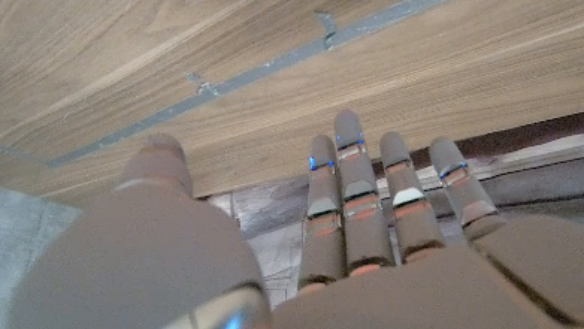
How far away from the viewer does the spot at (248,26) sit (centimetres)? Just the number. 32.3
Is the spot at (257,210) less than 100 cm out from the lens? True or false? True.
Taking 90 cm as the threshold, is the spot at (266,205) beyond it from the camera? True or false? False.
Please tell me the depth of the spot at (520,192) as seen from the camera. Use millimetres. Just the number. 414
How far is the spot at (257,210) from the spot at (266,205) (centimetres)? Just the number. 2.3
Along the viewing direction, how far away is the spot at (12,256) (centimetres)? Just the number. 73.9
